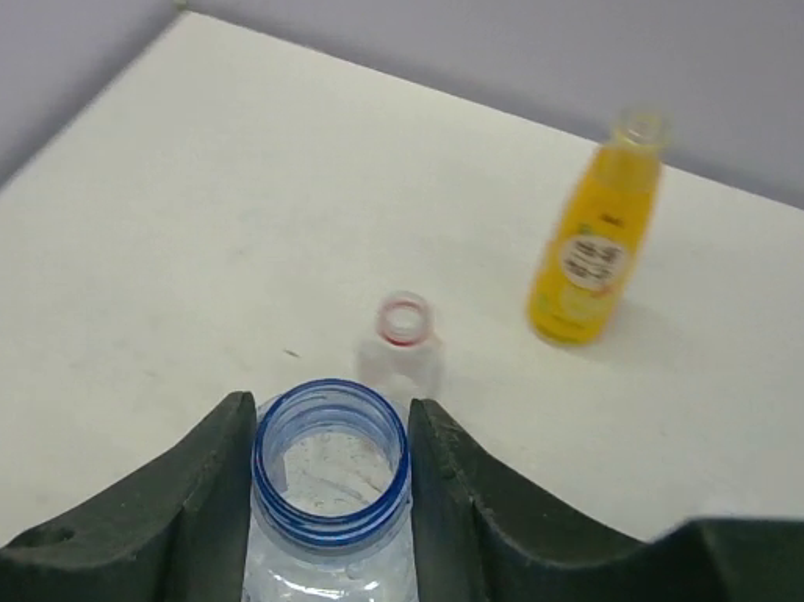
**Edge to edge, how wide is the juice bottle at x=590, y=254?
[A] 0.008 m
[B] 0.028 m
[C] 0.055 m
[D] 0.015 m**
C

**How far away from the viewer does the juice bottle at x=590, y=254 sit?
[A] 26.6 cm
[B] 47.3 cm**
B

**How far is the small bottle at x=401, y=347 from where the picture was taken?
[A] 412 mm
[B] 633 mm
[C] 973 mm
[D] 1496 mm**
A

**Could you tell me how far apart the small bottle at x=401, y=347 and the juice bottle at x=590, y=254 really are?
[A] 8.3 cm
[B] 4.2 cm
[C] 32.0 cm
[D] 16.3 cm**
D

